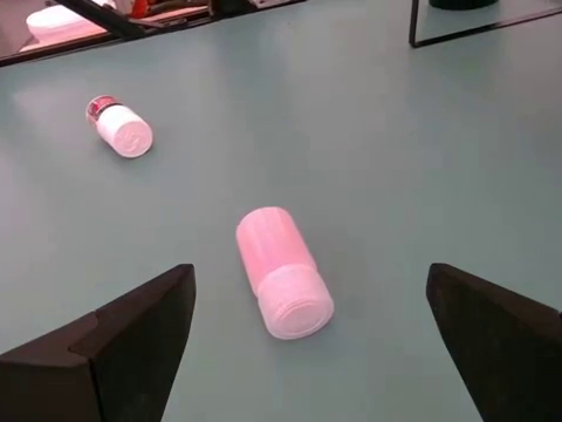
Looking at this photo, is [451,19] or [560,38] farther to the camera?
[451,19]

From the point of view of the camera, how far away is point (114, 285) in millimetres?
220

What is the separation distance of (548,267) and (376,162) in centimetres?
12.0

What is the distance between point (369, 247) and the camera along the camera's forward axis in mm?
214

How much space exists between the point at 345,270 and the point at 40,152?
1.003 feet

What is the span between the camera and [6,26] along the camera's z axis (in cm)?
56.2

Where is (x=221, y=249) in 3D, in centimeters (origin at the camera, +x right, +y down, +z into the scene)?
(-3.6, 2.3, 22.9)

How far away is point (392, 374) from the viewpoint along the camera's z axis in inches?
6.40

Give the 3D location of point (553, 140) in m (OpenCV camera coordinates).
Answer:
(0.185, -0.048, 0.259)

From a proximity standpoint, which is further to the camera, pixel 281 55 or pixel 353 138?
pixel 281 55

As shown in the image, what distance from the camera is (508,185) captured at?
234mm

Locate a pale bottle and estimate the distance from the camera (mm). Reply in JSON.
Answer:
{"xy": [282, 272], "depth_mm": 172}

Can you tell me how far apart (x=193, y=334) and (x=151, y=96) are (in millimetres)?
289

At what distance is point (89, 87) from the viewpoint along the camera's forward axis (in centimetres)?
43.4

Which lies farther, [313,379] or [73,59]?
[73,59]

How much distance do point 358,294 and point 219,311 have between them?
7.2 cm

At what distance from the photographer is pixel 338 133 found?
0.301 metres

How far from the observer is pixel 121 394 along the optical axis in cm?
6.6
